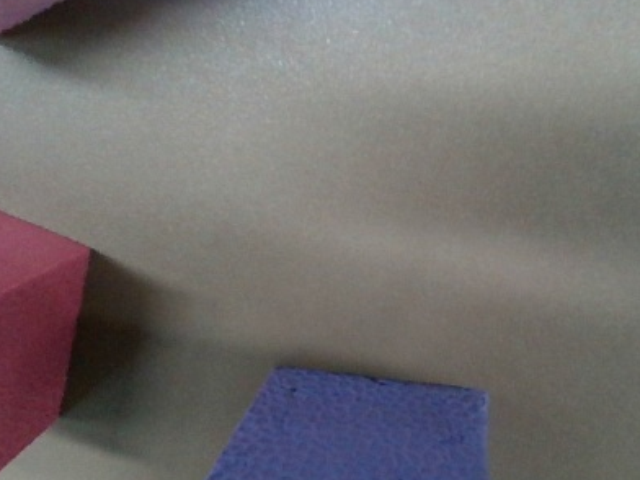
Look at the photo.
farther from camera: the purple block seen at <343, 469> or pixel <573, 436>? pixel <573, 436>
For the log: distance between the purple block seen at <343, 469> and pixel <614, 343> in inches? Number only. 3.1
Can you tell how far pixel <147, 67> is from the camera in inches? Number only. 6.3
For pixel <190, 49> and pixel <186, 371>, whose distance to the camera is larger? pixel <186, 371>
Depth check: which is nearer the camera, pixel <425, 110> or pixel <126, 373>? pixel <425, 110>
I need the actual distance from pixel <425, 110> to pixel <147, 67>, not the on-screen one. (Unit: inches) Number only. 2.6
